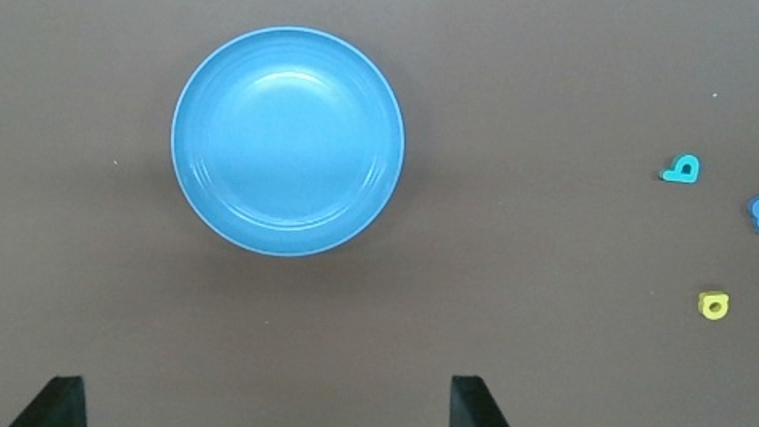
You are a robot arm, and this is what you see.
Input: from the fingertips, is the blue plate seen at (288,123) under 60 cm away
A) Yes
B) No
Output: A) Yes
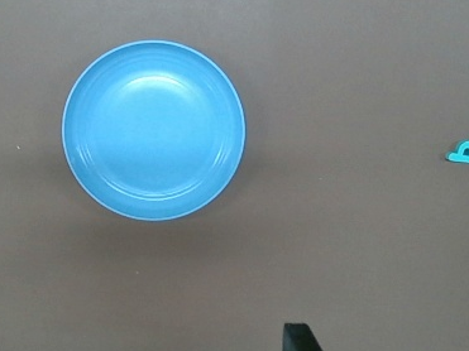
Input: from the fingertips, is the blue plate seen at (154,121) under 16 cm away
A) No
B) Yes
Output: A) No
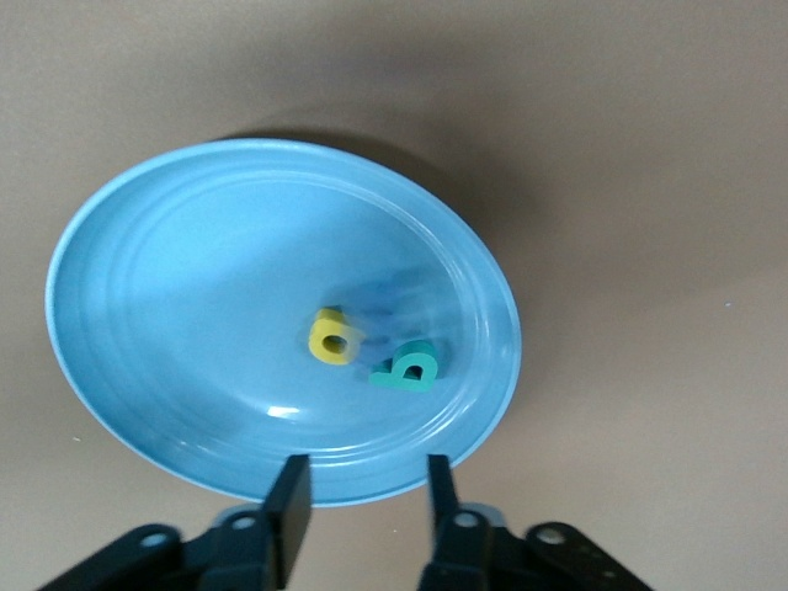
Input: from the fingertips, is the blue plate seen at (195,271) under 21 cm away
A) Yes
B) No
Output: A) Yes
